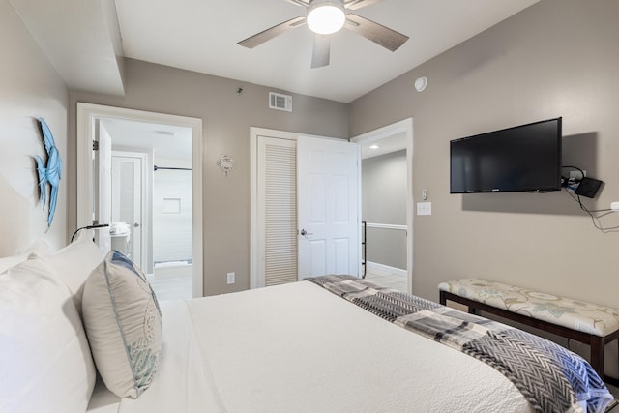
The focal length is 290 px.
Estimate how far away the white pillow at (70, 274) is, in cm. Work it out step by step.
Opposite edges: (37, 256), (80, 313)
True size ≈ 25.9 cm
Apparent size = √((80 − 37)² + (313 − 256)²) = 71 px
Distance = focal length × true size ÷ apparent size = 290 × 25.9 ÷ 71 = 105.8 cm
